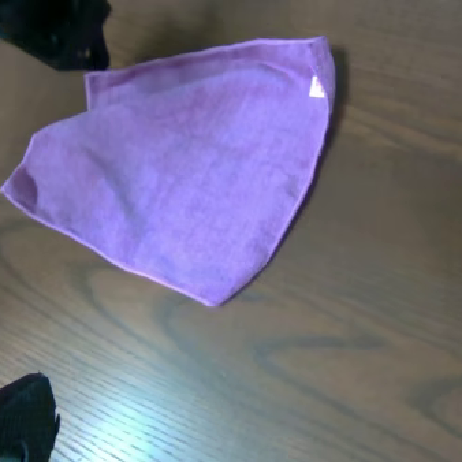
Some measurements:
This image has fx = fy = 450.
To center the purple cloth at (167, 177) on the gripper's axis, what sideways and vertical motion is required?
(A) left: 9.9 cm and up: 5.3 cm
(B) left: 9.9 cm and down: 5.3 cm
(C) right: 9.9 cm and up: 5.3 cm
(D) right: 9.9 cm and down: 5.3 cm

B

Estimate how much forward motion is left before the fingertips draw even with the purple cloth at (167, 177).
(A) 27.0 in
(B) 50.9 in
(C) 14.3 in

C

